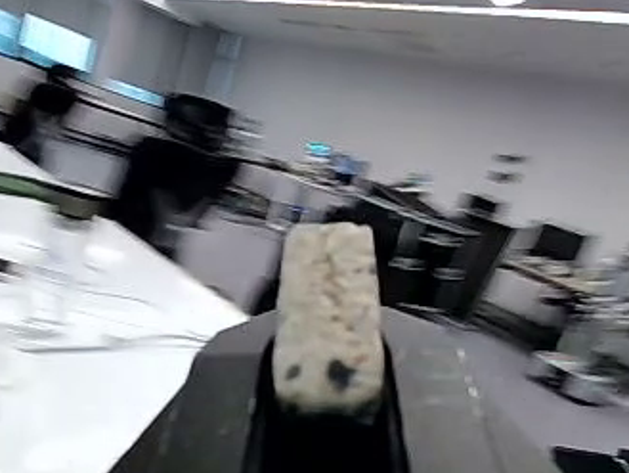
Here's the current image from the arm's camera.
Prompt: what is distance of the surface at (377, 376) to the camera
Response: Estimated at 7.0 centimetres.

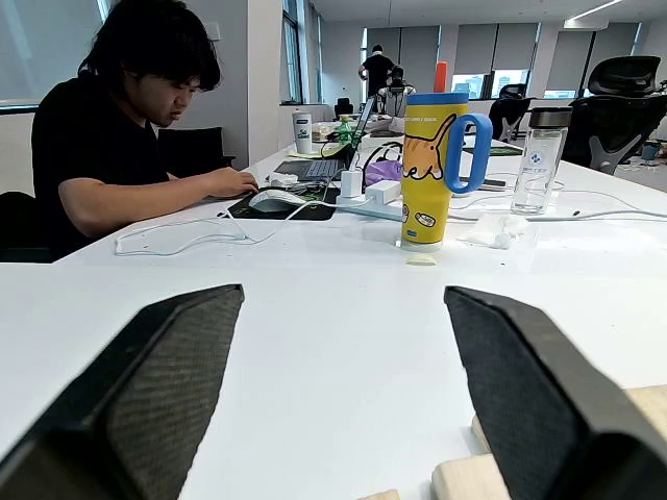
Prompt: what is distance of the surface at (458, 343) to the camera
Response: Estimated at 9.1 centimetres.

